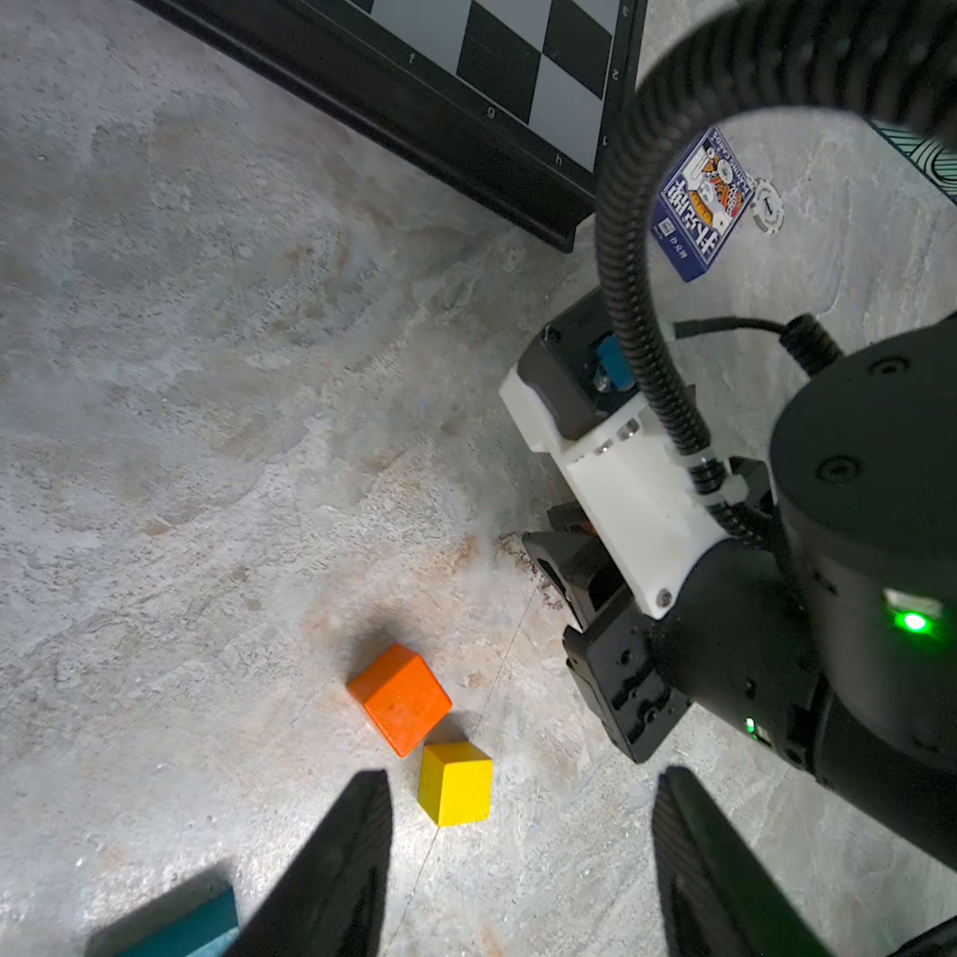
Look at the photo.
1. Suppose a calibration error shifted a marker from the teal cuboid to the yellow cube at (454, 782). In which direction is the shift, left or right?
right
2. A box must be placed so both the teal cuboid and the yellow cube at (454, 782) are to its left in the image. Which one should it sit just beside, the teal cuboid or the yellow cube at (454, 782)?
the yellow cube
3. After turning the picture upside down, would the yellow cube at (454, 782) end up nearer the top edge than the teal cuboid?
no
